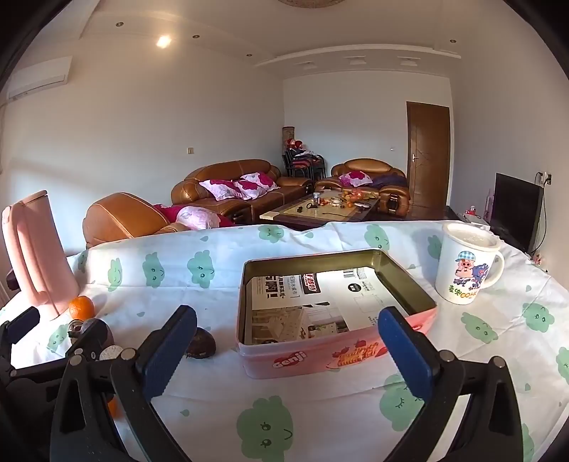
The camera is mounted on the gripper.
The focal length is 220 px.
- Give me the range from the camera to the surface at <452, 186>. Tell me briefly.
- Approximately 3.26 metres.
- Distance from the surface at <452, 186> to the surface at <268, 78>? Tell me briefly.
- Roughly 4.29 metres.
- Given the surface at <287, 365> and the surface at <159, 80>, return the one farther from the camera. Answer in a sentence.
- I'd go with the surface at <159, 80>.
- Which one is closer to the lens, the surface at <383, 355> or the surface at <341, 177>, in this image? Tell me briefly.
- Looks like the surface at <383, 355>.
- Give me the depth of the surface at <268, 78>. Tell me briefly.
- Approximately 3.54 metres.
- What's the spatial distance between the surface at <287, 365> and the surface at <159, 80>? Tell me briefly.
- Best guess: 3.12 metres.
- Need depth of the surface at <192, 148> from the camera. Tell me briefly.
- 2.56 metres from the camera.
